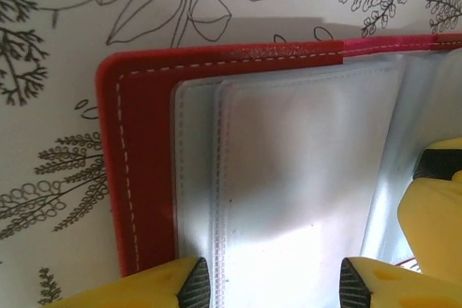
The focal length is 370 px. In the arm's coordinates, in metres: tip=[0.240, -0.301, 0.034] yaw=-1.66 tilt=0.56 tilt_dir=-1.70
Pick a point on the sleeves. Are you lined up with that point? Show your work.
Sleeves: pixel (284, 158)
Spot straight below the gripper: (256, 250)
Gap right in the image ≈ 0.009 m
Gap up in the image ≈ 0.027 m
Image right, in the arm's axes = (cos(yaw), sin(yaw)) = (cos(-1.66), sin(-1.66)) = (-0.089, -0.996)
Image up, in the arm's axes = (-sin(yaw), cos(yaw)) = (0.996, -0.089)
Move = gap right × image right + gap up × image up = 0.009 × (-0.089, -0.996) + 0.027 × (0.996, -0.089) = (0.026, -0.011) m
Goal = tip + move = (0.240, -0.301) + (0.026, -0.011) = (0.266, -0.312) m
Length of the move = √(0.026² + (-0.011)²) = 0.028 m
Lined up (within 0.02 m)? 0.028 ≥ 0.02, so no
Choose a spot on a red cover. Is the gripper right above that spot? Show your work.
Red cover: pixel (139, 168)
Spot straight below the gripper: (256, 250)
Gap right in the image ≈ -0.025 m
Gap up in the image ≈ 0.034 m
Image right, in the arm's axes = (cos(yaw), sin(yaw)) = (cos(-1.66), sin(-1.66)) = (-0.089, -0.996)
Image up, in the arm's axes = (-sin(yaw), cos(yaw)) = (0.996, -0.089)
Move = gap right × image right + gap up × image up = -0.025 × (-0.089, -0.996) + 0.034 × (0.996, -0.089) = (0.036, 0.022) m
Goal = tip + move = (0.240, -0.301) + (0.036, 0.022) = (0.276, -0.279) m
Length of the move = √(0.036² + 0.022²) = 0.042 m
Lined up (within 0.02 m)? 0.042 ≥ 0.02, so no
